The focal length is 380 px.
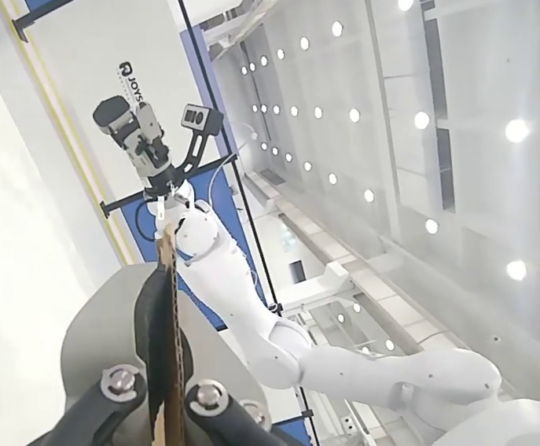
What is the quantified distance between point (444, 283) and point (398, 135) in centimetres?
213.8

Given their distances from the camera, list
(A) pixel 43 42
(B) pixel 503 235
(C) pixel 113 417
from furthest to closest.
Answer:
(B) pixel 503 235 > (A) pixel 43 42 > (C) pixel 113 417

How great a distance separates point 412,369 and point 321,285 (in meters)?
6.36

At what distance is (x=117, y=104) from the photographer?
0.57 meters

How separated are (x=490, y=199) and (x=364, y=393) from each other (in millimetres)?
4995

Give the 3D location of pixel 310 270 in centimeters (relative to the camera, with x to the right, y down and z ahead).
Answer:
(75.1, 88.2, 737.6)

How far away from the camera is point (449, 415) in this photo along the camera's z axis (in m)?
0.59

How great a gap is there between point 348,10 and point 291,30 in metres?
1.48

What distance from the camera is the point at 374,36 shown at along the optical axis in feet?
19.29

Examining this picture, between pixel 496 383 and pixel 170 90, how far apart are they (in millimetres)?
2806

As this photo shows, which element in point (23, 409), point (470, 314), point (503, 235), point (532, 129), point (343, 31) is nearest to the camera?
point (23, 409)

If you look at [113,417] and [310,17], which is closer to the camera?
[113,417]

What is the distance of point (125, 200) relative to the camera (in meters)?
2.98

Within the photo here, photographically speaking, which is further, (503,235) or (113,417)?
(503,235)

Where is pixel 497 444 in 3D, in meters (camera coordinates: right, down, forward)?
(0.250, 0.239, 0.432)

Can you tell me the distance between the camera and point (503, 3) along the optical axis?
434.1 cm

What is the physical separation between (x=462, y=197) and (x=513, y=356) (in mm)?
2037

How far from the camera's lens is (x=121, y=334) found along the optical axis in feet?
0.33

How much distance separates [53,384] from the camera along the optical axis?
1.351 ft

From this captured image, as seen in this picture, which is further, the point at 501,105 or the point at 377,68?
the point at 377,68

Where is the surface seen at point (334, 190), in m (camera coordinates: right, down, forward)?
(1.121, -0.550, 7.537)

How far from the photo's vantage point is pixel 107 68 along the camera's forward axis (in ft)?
9.07

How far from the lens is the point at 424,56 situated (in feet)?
17.43
